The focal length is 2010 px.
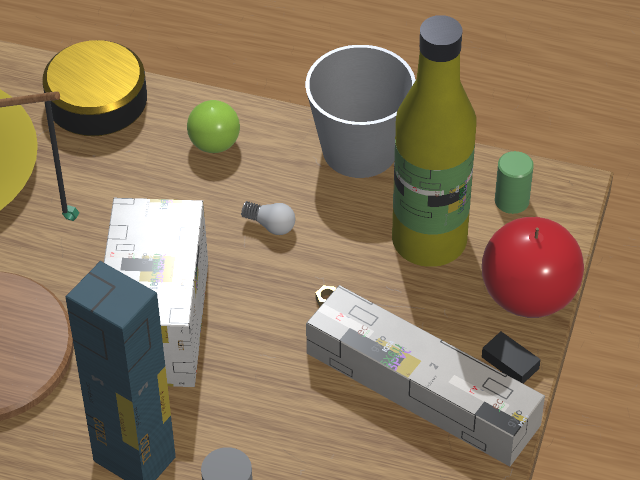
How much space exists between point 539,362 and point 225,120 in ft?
1.08

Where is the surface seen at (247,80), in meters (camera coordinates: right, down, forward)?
(-0.099, -0.219, 2.759)

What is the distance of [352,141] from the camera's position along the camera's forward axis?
62.79 inches

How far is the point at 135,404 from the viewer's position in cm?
136.9

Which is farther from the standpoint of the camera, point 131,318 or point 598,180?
point 598,180

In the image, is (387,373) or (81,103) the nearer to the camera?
(387,373)

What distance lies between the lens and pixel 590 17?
9.290 feet

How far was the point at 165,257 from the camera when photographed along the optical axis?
1492mm

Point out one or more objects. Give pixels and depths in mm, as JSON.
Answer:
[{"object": "box", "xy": [425, 375], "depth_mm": 1468}]

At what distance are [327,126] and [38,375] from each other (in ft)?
0.99

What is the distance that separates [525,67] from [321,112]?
123.0cm

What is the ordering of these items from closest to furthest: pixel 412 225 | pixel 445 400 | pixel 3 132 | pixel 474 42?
pixel 445 400
pixel 412 225
pixel 3 132
pixel 474 42

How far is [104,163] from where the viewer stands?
1654 mm

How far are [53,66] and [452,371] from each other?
1.473ft

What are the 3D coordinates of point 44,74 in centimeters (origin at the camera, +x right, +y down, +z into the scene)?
(-22.9, -13.8, 167.3)

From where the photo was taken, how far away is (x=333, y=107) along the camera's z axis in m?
1.66

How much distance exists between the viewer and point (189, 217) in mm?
1516

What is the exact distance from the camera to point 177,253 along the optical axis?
4.902 ft
